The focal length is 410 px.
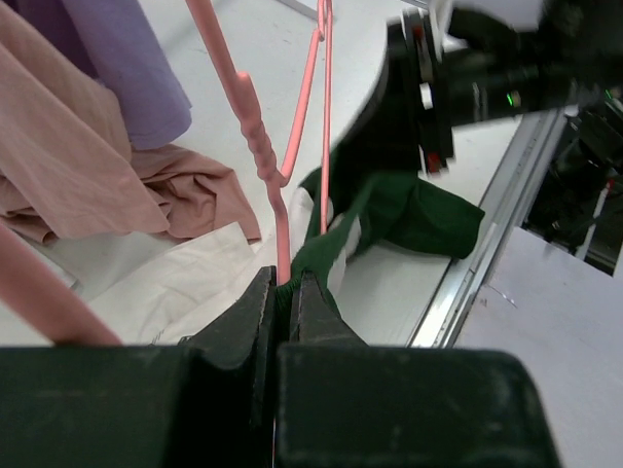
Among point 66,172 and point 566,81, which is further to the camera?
point 66,172

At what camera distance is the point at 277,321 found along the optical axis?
112mm

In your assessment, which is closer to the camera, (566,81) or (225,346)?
(225,346)

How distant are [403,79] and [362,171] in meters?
0.087

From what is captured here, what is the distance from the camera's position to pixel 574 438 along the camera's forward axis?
1.305 ft

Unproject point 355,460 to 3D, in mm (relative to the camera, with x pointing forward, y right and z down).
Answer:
(30, 3, 17)

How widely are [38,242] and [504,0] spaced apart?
77.7 cm

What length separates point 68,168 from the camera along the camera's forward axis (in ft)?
0.900

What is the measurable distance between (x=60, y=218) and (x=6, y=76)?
0.139m

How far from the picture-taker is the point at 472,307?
0.452 m

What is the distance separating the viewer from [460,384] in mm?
33

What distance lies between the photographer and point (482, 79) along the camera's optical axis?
259 mm

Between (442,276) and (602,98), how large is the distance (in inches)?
9.96

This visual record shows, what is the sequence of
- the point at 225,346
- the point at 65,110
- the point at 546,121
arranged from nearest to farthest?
the point at 225,346 < the point at 65,110 < the point at 546,121

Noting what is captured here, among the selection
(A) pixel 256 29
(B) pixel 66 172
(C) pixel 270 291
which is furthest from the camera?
(A) pixel 256 29

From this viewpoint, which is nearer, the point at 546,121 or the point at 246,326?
the point at 246,326

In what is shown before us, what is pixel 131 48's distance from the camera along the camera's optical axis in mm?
328

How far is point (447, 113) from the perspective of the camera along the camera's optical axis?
0.267 meters

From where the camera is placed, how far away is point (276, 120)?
56.6 cm

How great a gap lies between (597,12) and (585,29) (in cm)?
1.1

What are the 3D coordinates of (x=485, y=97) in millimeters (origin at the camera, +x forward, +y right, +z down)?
(264, 114, -89)

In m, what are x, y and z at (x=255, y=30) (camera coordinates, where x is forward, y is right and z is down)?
(0.647, -0.091, -0.329)

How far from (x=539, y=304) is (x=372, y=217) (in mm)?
212
